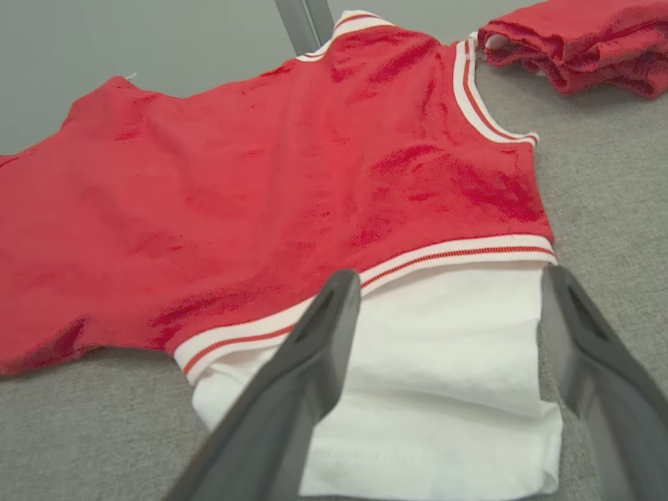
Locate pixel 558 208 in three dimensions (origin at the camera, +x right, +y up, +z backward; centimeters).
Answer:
(10.6, 2.0, -20.1)

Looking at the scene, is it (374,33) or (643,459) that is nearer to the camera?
(643,459)

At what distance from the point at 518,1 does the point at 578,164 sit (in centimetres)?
58.6

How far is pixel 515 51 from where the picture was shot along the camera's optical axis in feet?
0.93

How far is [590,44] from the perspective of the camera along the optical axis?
0.22 meters

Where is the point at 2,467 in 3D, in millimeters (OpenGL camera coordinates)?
(-134, -89, -212)

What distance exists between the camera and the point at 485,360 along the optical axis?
0.478 feet

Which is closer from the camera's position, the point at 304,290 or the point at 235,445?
the point at 235,445

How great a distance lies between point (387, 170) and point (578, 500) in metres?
0.17

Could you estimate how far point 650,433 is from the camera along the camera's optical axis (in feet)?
0.19

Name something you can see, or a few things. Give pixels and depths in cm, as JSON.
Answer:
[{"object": "white sleeve", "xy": [435, 375], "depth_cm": 15.0}]

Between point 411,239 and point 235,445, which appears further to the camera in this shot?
point 411,239

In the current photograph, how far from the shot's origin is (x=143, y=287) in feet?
0.80

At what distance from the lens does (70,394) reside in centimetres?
22.3

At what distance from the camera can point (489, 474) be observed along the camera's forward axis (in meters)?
0.14

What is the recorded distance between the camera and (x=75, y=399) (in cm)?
22.1

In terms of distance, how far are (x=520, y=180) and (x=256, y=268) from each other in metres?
0.13

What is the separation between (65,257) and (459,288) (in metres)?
0.23
